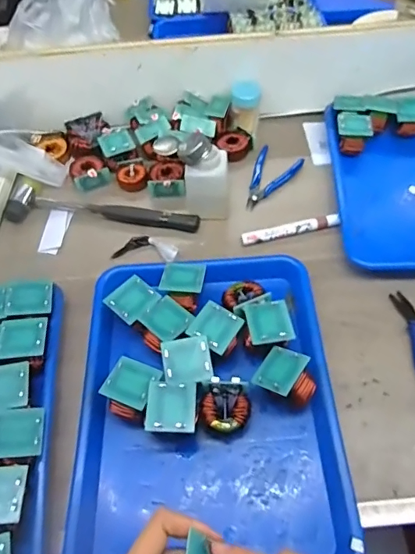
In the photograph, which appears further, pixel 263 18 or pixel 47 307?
pixel 263 18

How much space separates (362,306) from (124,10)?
0.98 meters

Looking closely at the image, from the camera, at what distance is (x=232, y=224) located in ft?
2.09

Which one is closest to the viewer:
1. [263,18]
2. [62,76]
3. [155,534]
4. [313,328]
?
[155,534]

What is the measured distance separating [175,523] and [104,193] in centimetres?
49.5

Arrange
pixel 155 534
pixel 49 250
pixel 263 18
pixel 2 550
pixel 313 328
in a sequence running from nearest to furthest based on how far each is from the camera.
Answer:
pixel 155 534 → pixel 2 550 → pixel 313 328 → pixel 49 250 → pixel 263 18

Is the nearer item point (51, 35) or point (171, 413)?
point (171, 413)

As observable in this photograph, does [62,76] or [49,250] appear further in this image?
[62,76]

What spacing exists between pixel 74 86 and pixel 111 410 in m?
0.48

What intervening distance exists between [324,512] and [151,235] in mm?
386

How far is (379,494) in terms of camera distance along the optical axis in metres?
0.42

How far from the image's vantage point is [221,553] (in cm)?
27.0

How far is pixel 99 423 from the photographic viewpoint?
1.507ft

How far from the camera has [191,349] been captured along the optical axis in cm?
45.9

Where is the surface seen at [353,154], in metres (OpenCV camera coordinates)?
(0.225, -0.187, 0.693)

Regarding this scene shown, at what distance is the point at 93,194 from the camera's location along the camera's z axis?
2.218 ft

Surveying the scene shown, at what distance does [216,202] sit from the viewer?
620 millimetres

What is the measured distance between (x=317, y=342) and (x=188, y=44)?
0.47m

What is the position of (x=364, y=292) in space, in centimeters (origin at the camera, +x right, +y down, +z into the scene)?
(18.6, 1.9, 53.8)

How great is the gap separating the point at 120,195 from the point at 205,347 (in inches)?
12.35

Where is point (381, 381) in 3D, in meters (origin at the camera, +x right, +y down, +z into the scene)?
(0.183, 0.111, 0.479)

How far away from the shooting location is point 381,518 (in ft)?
1.34

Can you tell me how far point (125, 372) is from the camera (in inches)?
17.92
